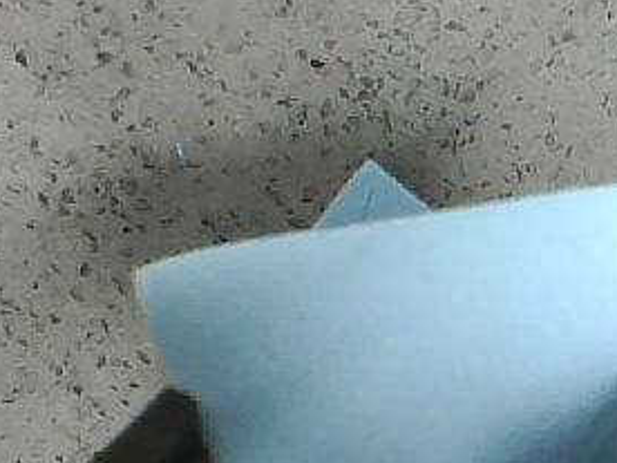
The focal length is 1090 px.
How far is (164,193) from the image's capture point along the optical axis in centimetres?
23.9

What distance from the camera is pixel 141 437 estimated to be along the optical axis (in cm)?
10.7

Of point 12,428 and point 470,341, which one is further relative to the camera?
point 12,428

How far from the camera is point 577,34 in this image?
0.810 feet

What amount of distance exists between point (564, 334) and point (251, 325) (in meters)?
0.034

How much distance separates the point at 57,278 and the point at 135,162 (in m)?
0.029

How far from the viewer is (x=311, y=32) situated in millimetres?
244

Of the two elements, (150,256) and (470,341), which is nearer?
(470,341)

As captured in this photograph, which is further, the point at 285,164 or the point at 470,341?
the point at 285,164

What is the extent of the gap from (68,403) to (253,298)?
130 millimetres

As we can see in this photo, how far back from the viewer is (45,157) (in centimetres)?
23.9

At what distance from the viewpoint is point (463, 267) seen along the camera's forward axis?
0.381ft

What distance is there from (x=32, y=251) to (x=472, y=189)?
0.094 metres

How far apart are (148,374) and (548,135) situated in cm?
10.2

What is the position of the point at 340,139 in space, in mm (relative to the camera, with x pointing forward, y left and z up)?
(242, -7, 20)

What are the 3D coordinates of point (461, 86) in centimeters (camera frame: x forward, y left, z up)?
(24.4, -3.4, 3.3)

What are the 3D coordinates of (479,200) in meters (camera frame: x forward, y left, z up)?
(0.242, -0.038, 0.007)

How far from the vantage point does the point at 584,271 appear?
0.117m

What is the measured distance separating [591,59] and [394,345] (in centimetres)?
15.1

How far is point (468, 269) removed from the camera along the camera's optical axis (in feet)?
0.381

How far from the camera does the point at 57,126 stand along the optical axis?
239mm
